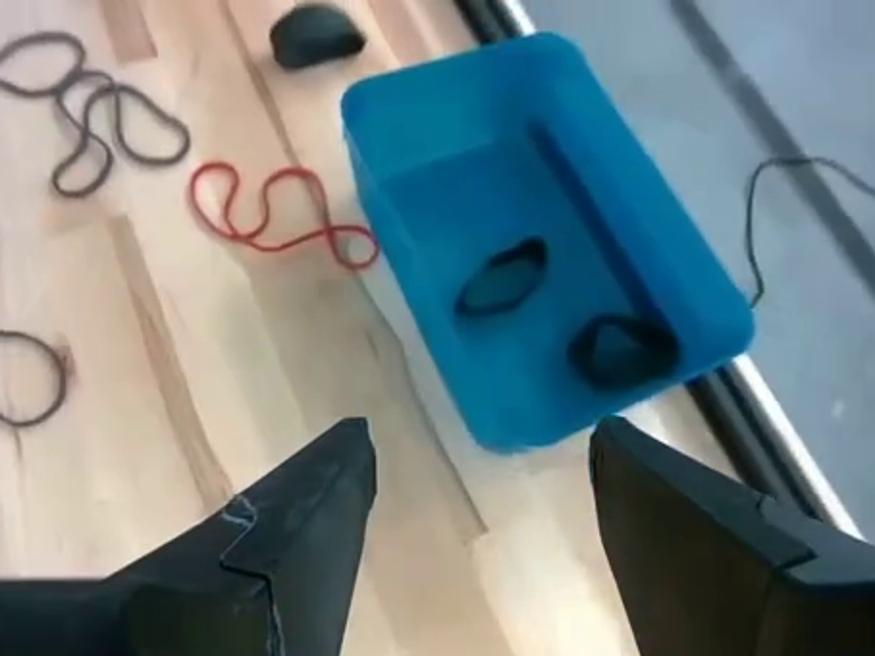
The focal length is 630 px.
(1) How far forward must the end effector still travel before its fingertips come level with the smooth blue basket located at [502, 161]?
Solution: The smooth blue basket located at [502, 161]: 276 millimeters.
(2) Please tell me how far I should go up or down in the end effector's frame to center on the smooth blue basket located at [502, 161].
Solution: It's 26 millimeters up in the gripper's frame.
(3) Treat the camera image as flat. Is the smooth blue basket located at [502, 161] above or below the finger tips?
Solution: In the camera image, the smooth blue basket located at [502, 161] is above the finger tips.
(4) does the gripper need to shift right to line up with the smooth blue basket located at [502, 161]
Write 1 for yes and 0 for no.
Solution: 1
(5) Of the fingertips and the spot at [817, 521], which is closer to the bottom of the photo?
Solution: The spot at [817, 521] is closer to the bottom edge than the fingertips.
